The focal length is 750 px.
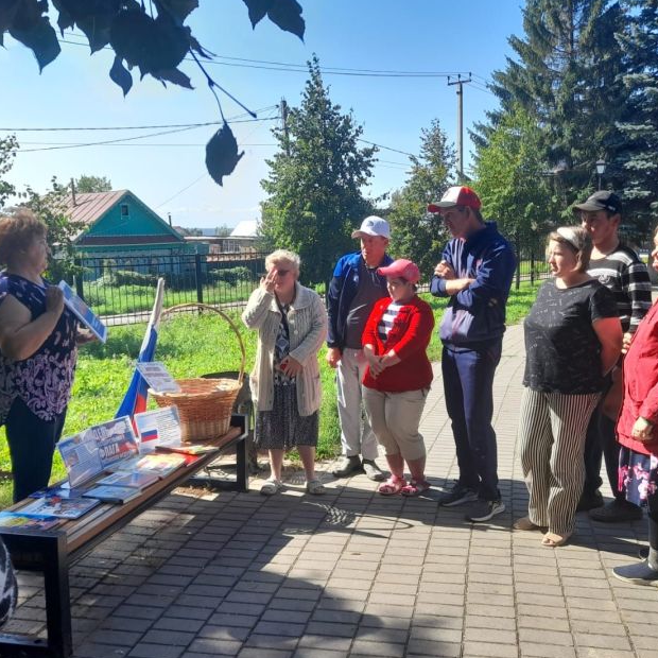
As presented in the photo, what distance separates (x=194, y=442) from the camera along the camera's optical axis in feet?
16.0

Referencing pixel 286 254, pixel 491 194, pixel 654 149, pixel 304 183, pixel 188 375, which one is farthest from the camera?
pixel 654 149

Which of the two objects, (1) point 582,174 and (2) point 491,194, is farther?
(1) point 582,174

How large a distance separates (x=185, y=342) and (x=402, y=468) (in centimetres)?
879

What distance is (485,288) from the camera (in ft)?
14.8

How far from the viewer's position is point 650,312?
12.2 feet

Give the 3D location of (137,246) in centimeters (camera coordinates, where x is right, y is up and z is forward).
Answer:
(-1172, 503, 4594)

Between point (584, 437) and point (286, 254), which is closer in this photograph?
point (584, 437)

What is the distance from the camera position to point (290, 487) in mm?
5435

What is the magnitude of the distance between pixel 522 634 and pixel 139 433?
2.52 m

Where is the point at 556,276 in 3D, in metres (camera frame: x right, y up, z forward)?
(1.29, 0.30, 4.19)

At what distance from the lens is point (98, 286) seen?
1917cm

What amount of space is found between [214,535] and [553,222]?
26.9m

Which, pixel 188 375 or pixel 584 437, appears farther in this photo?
pixel 188 375

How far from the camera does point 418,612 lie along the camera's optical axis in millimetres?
3494

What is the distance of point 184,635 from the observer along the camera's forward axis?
10.9 ft

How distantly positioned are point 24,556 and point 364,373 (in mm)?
2727

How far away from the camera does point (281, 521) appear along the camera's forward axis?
475 cm

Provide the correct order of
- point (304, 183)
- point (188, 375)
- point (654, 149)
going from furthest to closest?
point (654, 149)
point (304, 183)
point (188, 375)

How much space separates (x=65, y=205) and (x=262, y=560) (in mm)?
10056

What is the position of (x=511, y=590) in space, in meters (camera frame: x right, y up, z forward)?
(0.92, -1.32, 3.72)

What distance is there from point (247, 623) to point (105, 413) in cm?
518

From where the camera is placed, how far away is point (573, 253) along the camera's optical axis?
4.03 meters
